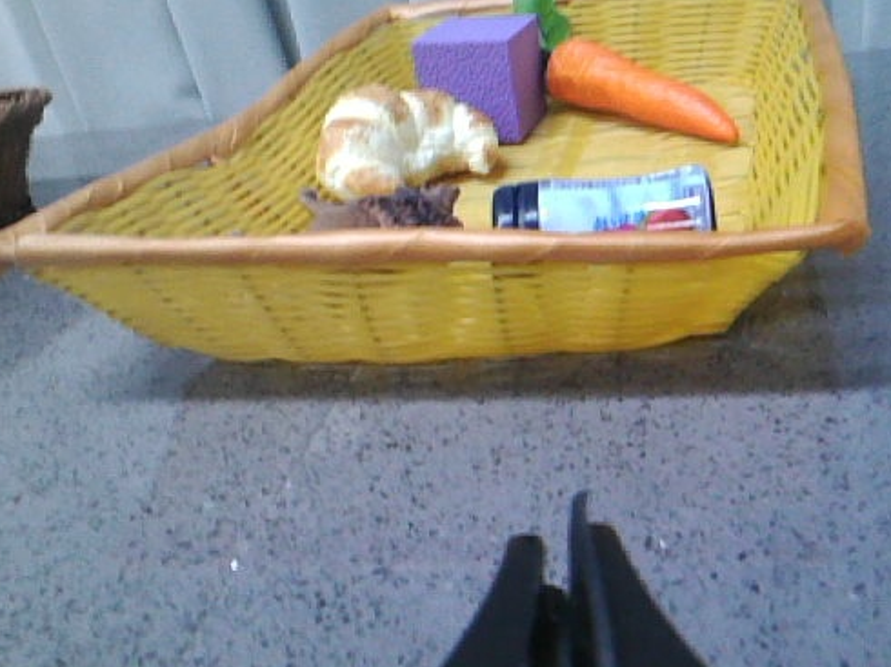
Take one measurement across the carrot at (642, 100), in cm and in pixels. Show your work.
Physical size ~ 2.9 cm
Endpoints: (637, 121), (650, 70)
Apparent size = sqrt((650 - 637)**2 + (121 - 70)**2) = 53 px
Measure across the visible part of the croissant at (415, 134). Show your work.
Physical size ~ 9.5 cm
Endpoints: (318, 146), (492, 125)
Apparent size = sqrt((492 - 318)**2 + (146 - 125)**2) = 175 px
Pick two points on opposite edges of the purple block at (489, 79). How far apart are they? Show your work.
Physical size ~ 7.6 cm
Endpoints: (418, 82), (541, 77)
Apparent size = sqrt((541 - 418)**2 + (82 - 77)**2) = 123 px
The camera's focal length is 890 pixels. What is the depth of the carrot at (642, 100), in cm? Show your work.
Depth = focal length * physical size / apparent size = 890 * 2.9 / 53 = 48.7 cm
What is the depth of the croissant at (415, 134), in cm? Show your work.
Depth = focal length * physical size / apparent size = 890 * 9.5 / 175 = 48.3 cm
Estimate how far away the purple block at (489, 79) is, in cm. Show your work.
Depth = focal length * physical size / apparent size = 890 * 7.6 / 123 = 55.0 cm
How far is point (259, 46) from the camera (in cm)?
73.5
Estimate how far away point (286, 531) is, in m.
0.258
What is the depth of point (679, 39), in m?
0.581
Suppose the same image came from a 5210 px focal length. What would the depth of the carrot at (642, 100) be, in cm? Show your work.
Depth = focal length * physical size / apparent size = 5210 * 2.9 / 53 = 285.1 cm
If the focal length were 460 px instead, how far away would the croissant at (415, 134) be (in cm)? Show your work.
Depth = focal length * physical size / apparent size = 460 * 9.5 / 175 = 25.0 cm
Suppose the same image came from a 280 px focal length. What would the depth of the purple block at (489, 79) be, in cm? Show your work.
Depth = focal length * physical size / apparent size = 280 * 7.6 / 123 = 17.3 cm
